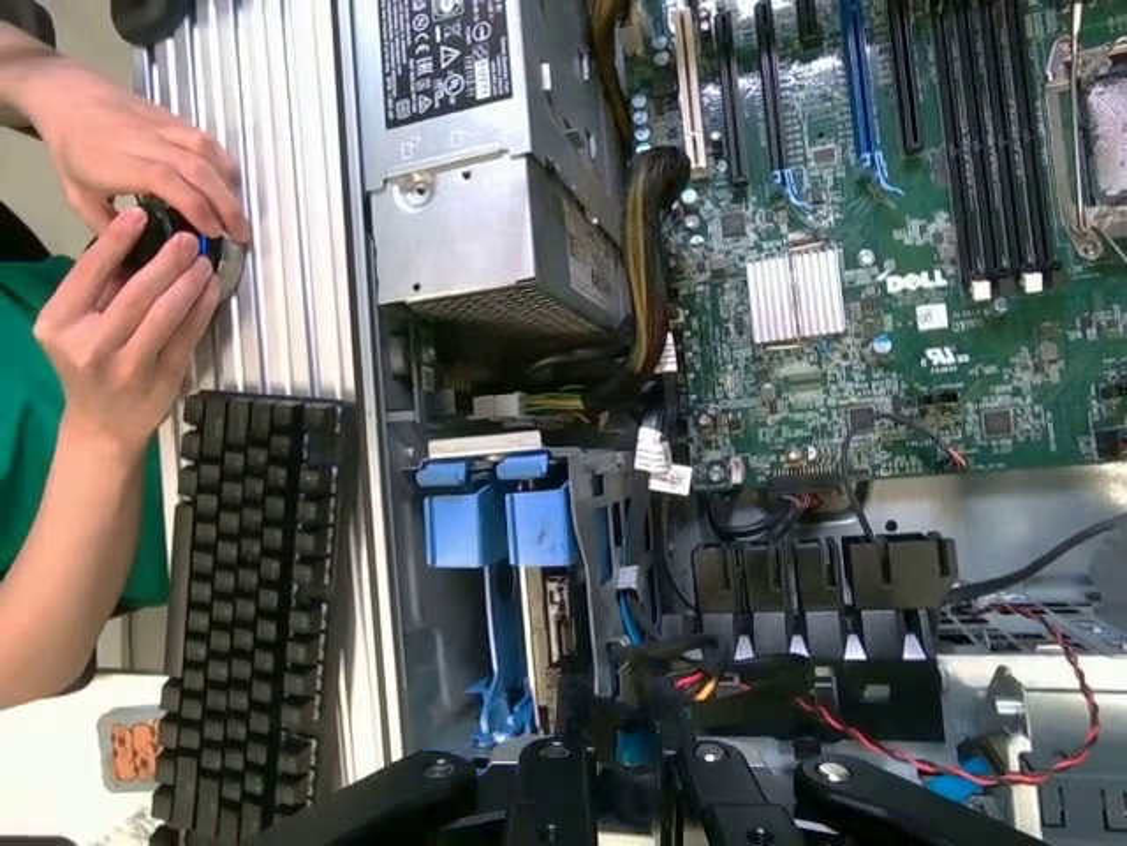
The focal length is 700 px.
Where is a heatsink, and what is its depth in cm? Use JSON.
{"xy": [796, 298], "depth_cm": 33.4}
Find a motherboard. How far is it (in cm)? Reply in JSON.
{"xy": [898, 224], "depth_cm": 32.7}
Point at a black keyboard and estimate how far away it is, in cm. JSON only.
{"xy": [256, 527], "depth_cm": 42.9}
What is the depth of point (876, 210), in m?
0.330
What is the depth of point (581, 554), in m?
0.242
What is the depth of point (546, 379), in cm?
31.1
